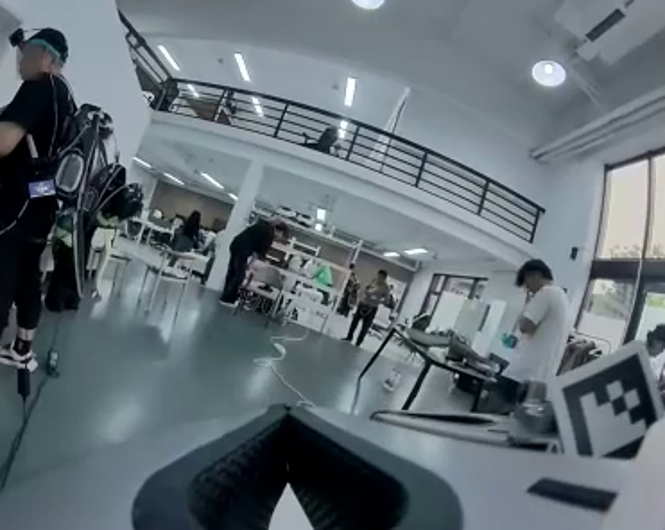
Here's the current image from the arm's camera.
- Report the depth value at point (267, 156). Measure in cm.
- Point (267, 156) sits about 439.7 centimetres away.
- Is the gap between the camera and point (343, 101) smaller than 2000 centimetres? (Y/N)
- Y
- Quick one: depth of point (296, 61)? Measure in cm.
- It's about 561.8 centimetres away.
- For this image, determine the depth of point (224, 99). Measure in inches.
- Close to 189.2 inches.
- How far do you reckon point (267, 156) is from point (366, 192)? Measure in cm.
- Looks like 179.1 centimetres.
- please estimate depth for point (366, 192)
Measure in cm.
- The camera is 449.1 centimetres from point (366, 192).
